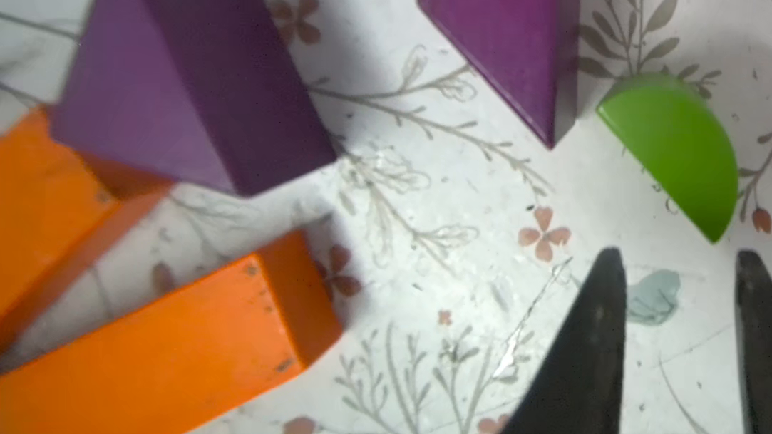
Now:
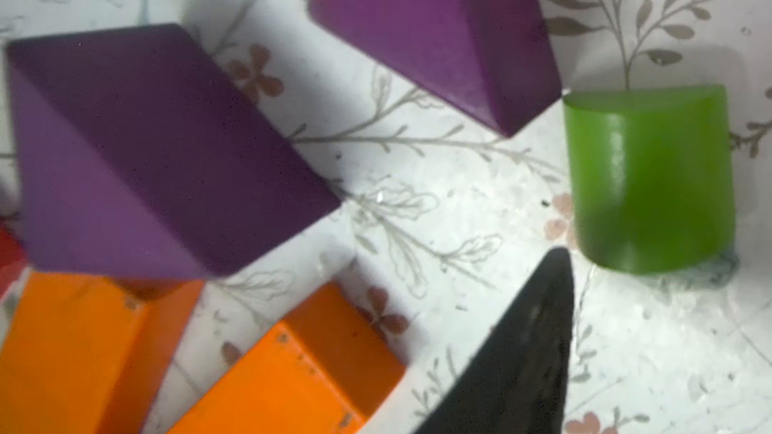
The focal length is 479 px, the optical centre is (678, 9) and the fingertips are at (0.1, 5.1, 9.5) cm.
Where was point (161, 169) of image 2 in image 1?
[209, 83]
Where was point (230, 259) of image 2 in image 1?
[252, 183]
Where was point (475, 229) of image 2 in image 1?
[456, 217]
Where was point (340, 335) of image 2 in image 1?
[298, 282]
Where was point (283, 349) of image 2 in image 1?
[247, 281]
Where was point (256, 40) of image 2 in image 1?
out of view
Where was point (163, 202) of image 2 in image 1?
[206, 114]
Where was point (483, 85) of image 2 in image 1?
[546, 102]
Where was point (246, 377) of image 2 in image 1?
[198, 299]
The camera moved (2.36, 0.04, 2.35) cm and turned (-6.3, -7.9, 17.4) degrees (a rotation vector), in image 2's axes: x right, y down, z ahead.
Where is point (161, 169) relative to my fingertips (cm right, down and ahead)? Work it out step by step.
In image 1: (209, 83)
Lens distortion: small
Corrected for the turn = (209, 83) rotated by (6.3, 7.9, -17.4) degrees = (361, 135)
Shift in x = 361 - 161 = 200 px
Pixels from centre = 361 - 678 = -317 px
Depth = (focal length · move right - pixels from centre · move ahead) / shift = (479 · 2.36 - (-317) · 2.35) / 200 = (1130.44 - (-744.95)) / 200 = 1875.39 / 200 = 9.4 cm
Right of the camera ≈ -10.2 cm
Down from the camera ≈ 3.0 cm
Offset = (right, down, depth) - fingertips = (-10.2, 3.0, 9.4) - (0.1, 5.1, 9.5) = (-10.3, -2.1, -0.1) cm
If I closed now, would that point be between the fingertips? no
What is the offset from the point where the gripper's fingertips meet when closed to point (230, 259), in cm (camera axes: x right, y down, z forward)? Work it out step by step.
In image 1: (252, 183)
Lens distortion: small
Corrected for the turn = (252, 183) rotated by (6.3, 7.9, -17.4) degrees = (424, 206)
Shift in x = 424 - 230 = 194 px
Pixels from centre = 424 - 678 = -254 px
Depth = (focal length · move right - pixels from centre · move ahead) / shift = (479 · 2.36 - (-254) · 2.35) / 194 = (1130.44 - (-596.9)) / 194 = 1727.34 / 194 = 8.9 cm
Right of the camera ≈ -8.4 cm
Down from the camera ≈ 4.4 cm
Offset = (right, down, depth) - fingertips = (-8.4, 4.4, 8.9) - (0.1, 5.1, 9.5) = (-8.5, -0.7, -0.6) cm
If I closed now, would that point be between the fingertips? no
